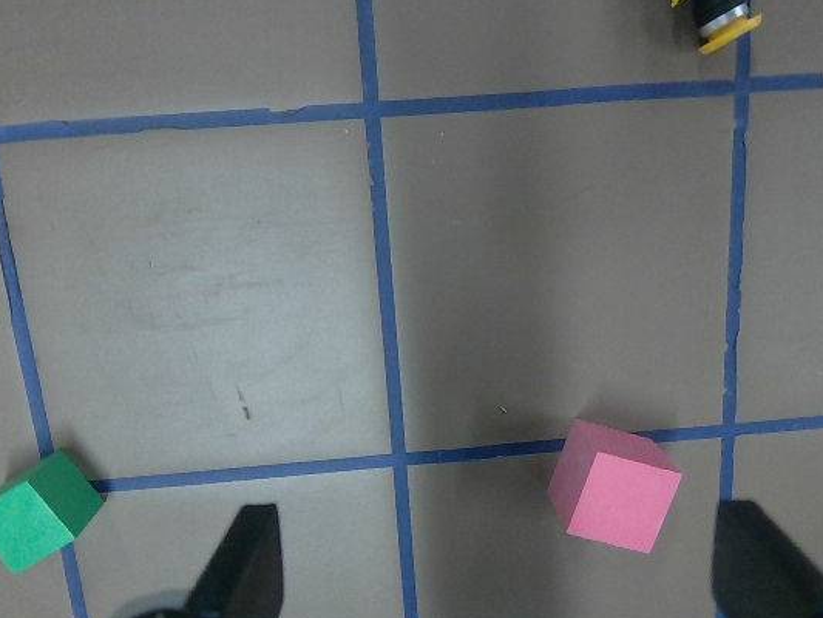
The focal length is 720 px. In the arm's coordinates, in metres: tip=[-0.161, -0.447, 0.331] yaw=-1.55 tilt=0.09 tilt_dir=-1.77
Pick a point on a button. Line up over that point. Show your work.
Button: at (711, 11)
Where the gripper would land: (430, 286)
Error right in the image ≈ 0.168 m
Error up in the image ≈ 0.165 m
Image right, in the arm's axes = (cos(yaw), sin(yaw)) = (cos(-1.55), sin(-1.55)) = (0.021, -1.000)
Image up, in the arm's axes = (-sin(yaw), cos(yaw)) = (1.000, 0.021)
Move = error right × image right + error up × image up = 0.168 × (0.021, -1.000) + 0.165 × (1.000, 0.021) = (0.169, -0.165) m
New position = tip + move = (-0.161, -0.447) + (0.169, -0.165) = (0.008, -0.612) m
Length of the move = √(0.169² + (-0.165)²) = 0.236 m
Already lined up (within 0.02 m)? 0.236 ≥ 0.02, so no
